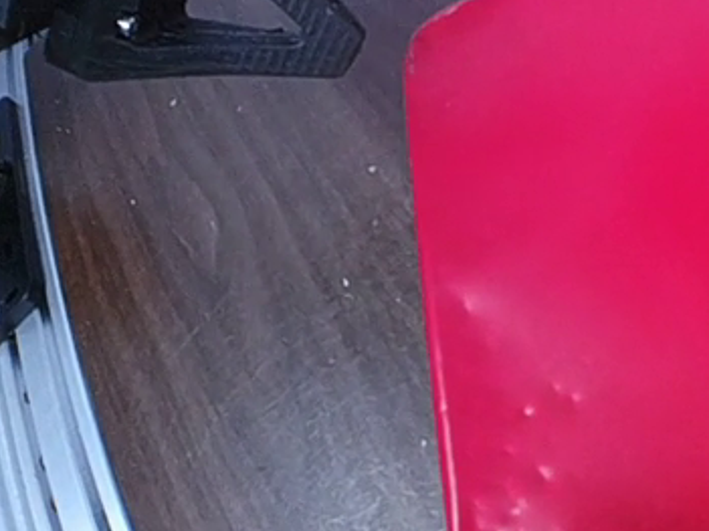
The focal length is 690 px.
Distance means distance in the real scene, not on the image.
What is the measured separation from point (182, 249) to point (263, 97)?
0.082m

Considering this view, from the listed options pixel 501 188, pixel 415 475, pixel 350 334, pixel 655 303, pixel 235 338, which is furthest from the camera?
pixel 235 338

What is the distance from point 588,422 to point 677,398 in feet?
0.063

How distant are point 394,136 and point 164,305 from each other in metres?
0.125

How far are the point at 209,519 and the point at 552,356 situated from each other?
164mm

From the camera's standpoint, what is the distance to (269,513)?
0.235 metres

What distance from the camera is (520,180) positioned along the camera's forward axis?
0.162 metres

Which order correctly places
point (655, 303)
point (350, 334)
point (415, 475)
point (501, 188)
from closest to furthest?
point (655, 303) < point (501, 188) < point (415, 475) < point (350, 334)

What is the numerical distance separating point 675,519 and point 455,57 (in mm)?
136

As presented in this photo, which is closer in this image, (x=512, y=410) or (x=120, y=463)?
(x=512, y=410)

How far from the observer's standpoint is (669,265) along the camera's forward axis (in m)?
0.135

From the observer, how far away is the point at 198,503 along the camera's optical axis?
25.1 cm

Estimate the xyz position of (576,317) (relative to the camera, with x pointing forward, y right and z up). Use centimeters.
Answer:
(14.2, 4.8, -1.1)

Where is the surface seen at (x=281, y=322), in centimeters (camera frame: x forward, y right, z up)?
(26.5, -2.8, -2.2)

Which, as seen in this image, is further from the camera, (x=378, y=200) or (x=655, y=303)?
(x=378, y=200)

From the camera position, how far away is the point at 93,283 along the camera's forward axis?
33.1 centimetres

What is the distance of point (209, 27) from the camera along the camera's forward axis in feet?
0.629

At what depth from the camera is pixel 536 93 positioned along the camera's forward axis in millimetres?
170

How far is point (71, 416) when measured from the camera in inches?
11.91

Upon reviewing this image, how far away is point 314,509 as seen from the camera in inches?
8.97

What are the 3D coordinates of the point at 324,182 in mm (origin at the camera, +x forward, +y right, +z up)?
(282, -13, 34)

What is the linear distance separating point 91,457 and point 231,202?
131mm

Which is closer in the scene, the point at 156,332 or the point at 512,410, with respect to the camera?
the point at 512,410
